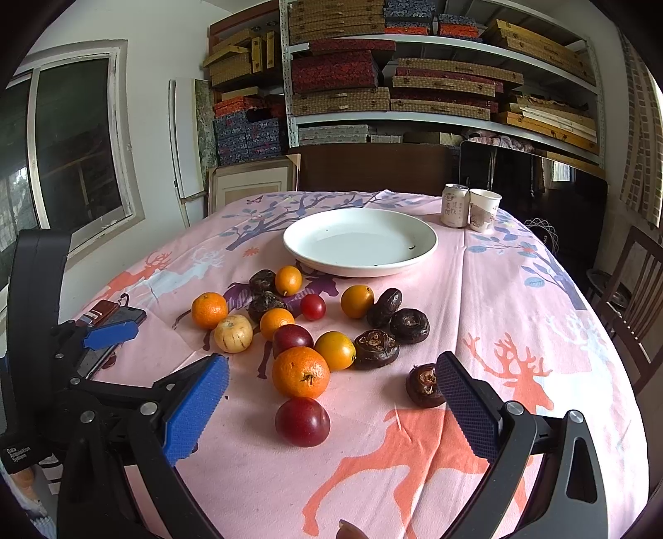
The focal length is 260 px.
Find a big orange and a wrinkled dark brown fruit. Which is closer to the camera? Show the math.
Big orange: pixel (300, 373), depth ≈ 17.8 cm
Wrinkled dark brown fruit: pixel (376, 347), depth ≈ 22.4 cm
Depths: 17.8 < 22.4
Answer: big orange
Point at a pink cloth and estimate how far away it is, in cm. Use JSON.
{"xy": [394, 468], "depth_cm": 13.9}
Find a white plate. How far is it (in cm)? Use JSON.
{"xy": [351, 242], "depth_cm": 44.9}
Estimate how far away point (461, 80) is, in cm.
82.8
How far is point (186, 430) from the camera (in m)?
0.064
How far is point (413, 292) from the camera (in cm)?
32.2
